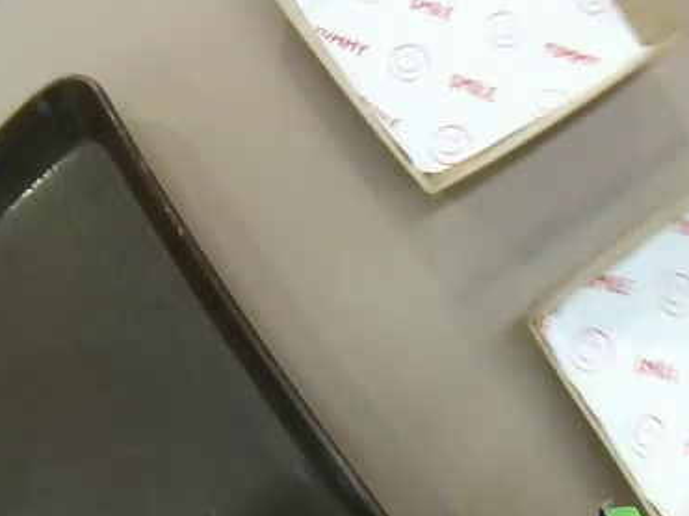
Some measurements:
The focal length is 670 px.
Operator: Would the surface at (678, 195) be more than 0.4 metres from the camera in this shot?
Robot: nope
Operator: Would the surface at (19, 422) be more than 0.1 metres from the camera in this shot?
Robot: yep
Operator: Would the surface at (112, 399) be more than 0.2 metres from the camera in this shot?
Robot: yep
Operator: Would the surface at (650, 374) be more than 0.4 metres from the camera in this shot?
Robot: nope
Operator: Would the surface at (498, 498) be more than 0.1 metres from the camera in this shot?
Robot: yep
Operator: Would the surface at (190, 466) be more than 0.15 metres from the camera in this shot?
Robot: yep
